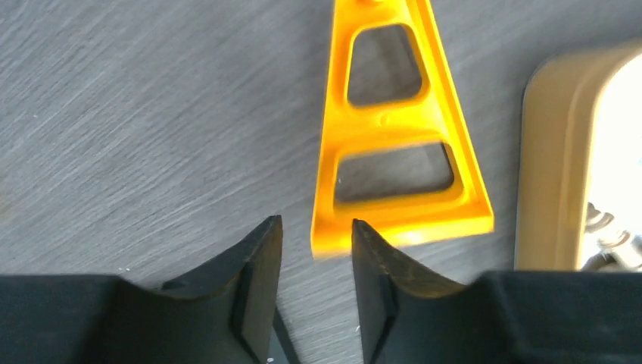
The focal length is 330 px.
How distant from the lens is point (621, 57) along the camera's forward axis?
0.108 metres

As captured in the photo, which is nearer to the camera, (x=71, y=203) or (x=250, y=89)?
(x=250, y=89)

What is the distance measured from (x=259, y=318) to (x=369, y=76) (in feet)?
0.425

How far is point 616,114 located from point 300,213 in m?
0.169

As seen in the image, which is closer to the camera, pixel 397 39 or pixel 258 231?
pixel 258 231

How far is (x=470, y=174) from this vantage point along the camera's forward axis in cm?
16.0

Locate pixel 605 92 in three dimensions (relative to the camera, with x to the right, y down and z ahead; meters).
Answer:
(0.095, -0.030, 0.109)

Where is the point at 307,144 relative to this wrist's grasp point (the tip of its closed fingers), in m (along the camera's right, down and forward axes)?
(-0.004, -0.040, 0.039)

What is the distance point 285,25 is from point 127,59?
0.099 meters

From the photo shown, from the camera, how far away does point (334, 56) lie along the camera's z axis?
0.494 feet

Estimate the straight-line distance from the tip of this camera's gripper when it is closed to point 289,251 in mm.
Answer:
70

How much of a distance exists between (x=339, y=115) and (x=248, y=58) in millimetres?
65

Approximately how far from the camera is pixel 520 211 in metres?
0.175

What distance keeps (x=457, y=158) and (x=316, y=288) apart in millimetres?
122

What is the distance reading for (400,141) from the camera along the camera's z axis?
0.526ft

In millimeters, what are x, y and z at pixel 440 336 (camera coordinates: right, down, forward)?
(17, 22, 46)

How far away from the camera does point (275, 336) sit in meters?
0.224

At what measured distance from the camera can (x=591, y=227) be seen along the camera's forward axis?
0.160m

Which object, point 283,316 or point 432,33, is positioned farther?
point 283,316

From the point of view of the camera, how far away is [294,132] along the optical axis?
0.188 m

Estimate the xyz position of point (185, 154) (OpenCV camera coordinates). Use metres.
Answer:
(-0.084, -0.018, 0.204)

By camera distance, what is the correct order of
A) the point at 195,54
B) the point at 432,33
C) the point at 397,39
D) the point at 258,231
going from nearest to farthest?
1. the point at 258,231
2. the point at 432,33
3. the point at 397,39
4. the point at 195,54

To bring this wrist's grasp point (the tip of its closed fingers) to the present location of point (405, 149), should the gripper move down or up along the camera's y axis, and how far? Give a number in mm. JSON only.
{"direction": "up", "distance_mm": 37}

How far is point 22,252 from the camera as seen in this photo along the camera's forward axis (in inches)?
10.08

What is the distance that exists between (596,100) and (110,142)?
0.825 feet

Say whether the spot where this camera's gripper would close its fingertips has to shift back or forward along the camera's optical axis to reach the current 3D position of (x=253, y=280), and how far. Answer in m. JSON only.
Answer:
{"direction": "back", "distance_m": 0.064}

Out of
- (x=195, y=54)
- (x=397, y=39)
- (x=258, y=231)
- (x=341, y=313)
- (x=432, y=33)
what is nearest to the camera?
(x=258, y=231)
